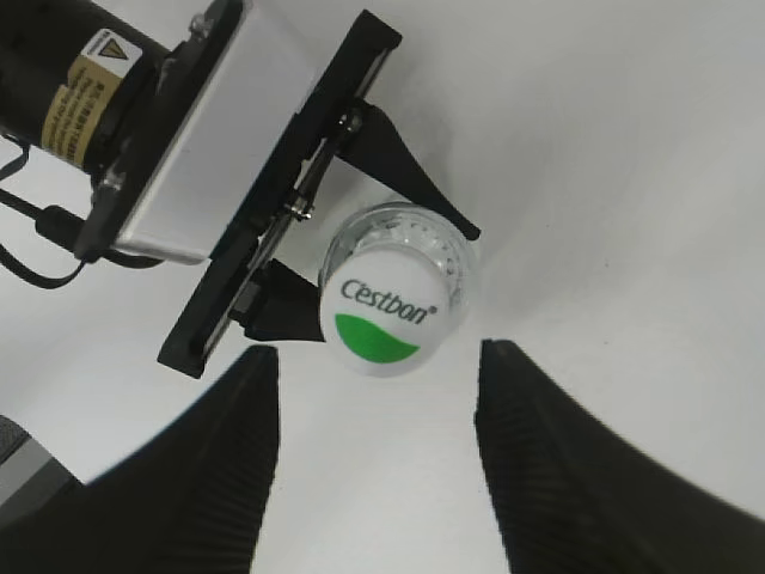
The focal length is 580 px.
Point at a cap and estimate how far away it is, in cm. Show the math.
Location: (386, 322)
Opposite edges: (320, 311), (450, 311)
Size in pixels = 450 - 320 = 130 px
Physical size ~ 3.0 cm
Distance from the camera = focal length * physical size / size in pixels = 580 * 3.0 / 130 = 13.4 cm
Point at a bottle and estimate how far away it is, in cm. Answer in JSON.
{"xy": [397, 280], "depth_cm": 13.0}
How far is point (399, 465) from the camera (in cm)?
32.9
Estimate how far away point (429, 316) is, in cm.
13.2
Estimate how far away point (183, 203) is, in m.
0.140
